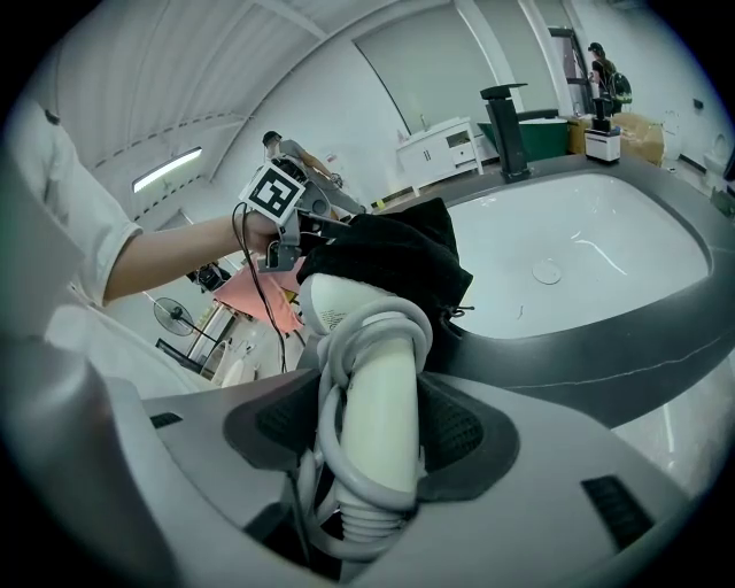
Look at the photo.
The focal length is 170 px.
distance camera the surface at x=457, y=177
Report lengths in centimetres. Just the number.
214.7
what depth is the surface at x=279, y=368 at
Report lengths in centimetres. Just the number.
146.2
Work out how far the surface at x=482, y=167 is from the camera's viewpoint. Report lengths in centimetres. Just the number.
203.0
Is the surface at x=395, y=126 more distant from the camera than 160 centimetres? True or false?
true
